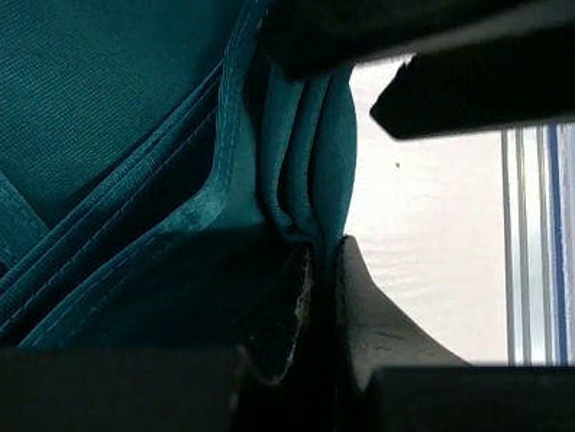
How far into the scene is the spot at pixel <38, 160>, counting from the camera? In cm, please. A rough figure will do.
10 centimeters
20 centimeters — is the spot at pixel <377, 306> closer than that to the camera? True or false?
true
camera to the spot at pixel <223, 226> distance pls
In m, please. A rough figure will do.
0.12 meters
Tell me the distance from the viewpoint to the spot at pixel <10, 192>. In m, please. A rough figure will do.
0.10 meters
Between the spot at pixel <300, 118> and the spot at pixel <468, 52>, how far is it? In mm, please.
42 millimeters
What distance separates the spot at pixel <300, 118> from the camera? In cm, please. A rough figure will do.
13 centimeters
